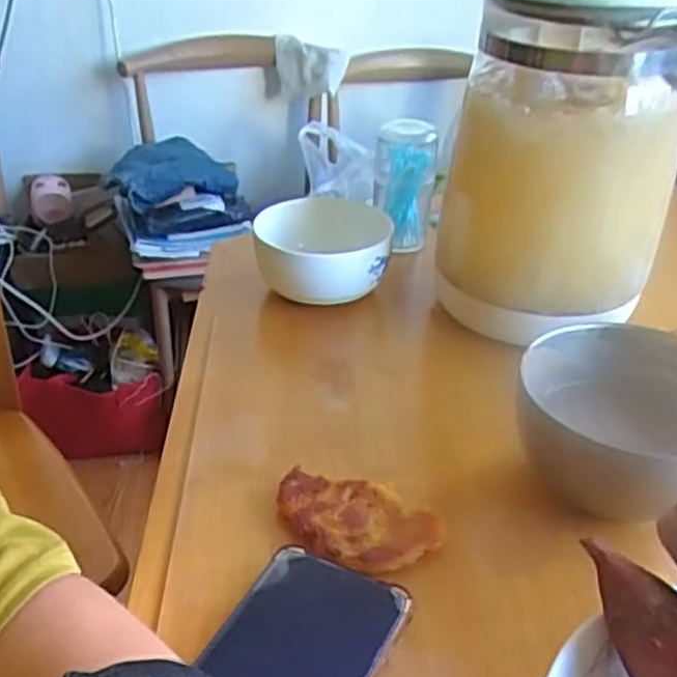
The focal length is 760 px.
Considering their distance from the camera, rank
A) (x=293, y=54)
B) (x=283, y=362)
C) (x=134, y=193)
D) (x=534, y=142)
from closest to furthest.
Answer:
(x=534, y=142), (x=283, y=362), (x=134, y=193), (x=293, y=54)

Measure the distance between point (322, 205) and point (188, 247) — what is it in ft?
2.61

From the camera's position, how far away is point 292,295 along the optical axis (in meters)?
0.59

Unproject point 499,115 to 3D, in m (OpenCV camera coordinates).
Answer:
(0.098, -0.136, 0.491)

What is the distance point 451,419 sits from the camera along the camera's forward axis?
47.2 cm

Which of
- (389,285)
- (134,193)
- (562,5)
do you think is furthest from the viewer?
(134,193)

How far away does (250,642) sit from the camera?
0.32m

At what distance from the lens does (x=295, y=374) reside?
520 millimetres

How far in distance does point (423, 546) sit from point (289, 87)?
143.3cm

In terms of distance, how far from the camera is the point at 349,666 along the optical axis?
0.31 m

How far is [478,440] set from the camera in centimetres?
45.1

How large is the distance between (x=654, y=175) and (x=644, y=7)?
0.10 m

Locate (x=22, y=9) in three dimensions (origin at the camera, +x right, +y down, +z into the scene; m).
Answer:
(-0.657, -0.675, 1.613)

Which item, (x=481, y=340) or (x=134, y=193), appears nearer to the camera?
(x=481, y=340)

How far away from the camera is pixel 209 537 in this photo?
0.39m

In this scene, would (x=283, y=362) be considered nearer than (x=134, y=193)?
Yes

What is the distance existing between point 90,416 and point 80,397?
0.05 m

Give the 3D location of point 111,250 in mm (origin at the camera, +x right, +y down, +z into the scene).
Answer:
(-479, -183, 1598)

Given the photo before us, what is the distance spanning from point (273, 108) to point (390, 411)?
4.048ft

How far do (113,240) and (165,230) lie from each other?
0.928 ft

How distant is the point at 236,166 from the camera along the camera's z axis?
5.327 ft

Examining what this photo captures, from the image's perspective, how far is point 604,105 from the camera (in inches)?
19.04

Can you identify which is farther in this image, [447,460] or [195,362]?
[195,362]
